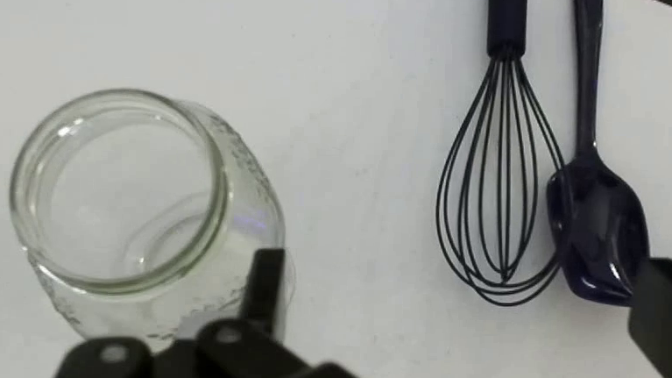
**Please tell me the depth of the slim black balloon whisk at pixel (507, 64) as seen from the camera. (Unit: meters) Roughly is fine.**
The depth is 0.38 meters.

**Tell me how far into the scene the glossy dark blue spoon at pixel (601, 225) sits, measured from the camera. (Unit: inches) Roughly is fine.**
Depth: 12 inches.

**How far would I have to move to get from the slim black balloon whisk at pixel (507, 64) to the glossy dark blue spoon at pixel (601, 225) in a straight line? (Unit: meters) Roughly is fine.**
I get 0.12 meters.

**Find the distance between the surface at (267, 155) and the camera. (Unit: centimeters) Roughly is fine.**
Around 37 centimeters.

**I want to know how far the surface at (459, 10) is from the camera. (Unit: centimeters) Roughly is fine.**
40 centimeters, roughly.

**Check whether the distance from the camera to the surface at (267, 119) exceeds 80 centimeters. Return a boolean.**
false

